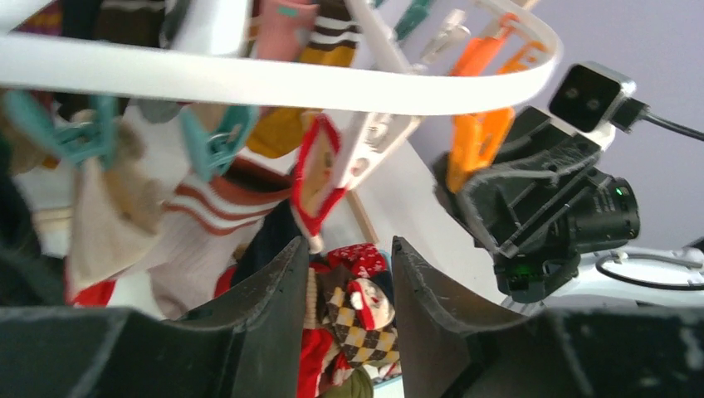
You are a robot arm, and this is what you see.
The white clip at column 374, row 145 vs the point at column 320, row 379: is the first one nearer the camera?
Yes
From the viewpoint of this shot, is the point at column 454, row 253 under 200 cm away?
Yes
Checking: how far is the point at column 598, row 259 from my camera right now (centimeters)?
38.7 cm
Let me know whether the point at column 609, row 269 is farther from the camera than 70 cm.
No
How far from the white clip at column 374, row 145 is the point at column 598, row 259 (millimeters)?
329 mm
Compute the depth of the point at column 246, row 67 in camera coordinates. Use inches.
5.1 in
